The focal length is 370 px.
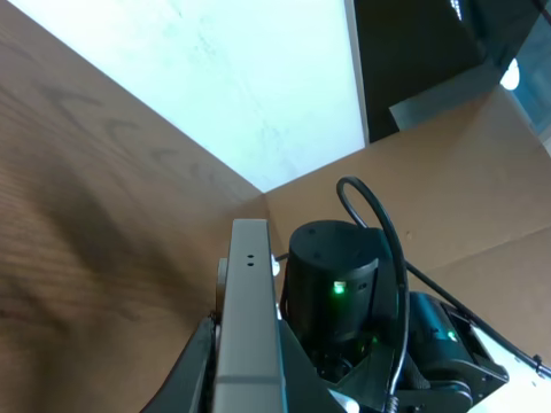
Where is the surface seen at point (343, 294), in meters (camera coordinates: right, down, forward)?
(0.040, 0.052, 0.221)

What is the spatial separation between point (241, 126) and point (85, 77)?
39.1 cm

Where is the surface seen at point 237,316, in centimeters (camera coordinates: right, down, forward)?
(-0.9, 2.5, 8.3)

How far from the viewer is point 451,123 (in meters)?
1.10

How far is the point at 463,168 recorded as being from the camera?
3.490 feet

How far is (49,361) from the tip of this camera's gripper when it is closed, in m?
0.25

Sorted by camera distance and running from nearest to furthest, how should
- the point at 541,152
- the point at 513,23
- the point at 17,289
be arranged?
the point at 17,289 < the point at 513,23 < the point at 541,152

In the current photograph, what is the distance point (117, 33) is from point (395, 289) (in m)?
0.47

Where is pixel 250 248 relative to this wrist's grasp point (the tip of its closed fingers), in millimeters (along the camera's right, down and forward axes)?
(-1, -21, 17)

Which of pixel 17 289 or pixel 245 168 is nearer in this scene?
pixel 17 289

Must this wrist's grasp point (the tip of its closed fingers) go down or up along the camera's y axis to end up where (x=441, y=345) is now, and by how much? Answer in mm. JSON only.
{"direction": "down", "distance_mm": 57}

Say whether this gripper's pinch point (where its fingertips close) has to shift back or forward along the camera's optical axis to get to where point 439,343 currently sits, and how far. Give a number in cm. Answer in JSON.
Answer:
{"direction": "forward", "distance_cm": 15.3}

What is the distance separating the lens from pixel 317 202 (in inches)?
46.72

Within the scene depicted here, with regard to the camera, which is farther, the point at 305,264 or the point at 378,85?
the point at 378,85

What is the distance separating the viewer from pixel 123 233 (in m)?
0.42

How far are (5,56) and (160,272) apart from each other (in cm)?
28.2

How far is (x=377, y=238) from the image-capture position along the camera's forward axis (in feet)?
0.81

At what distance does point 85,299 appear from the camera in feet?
1.06

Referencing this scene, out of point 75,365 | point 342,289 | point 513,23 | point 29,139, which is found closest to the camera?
point 342,289

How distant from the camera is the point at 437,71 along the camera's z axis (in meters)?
1.03

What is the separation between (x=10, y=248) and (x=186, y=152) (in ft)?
1.58

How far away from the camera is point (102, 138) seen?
0.46m

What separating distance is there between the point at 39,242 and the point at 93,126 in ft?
0.66

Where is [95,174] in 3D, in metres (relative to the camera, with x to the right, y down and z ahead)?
(-0.205, -0.036, 0.414)

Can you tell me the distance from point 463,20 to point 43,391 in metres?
0.98

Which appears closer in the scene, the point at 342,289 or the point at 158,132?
the point at 342,289

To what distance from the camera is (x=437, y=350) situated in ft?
0.80
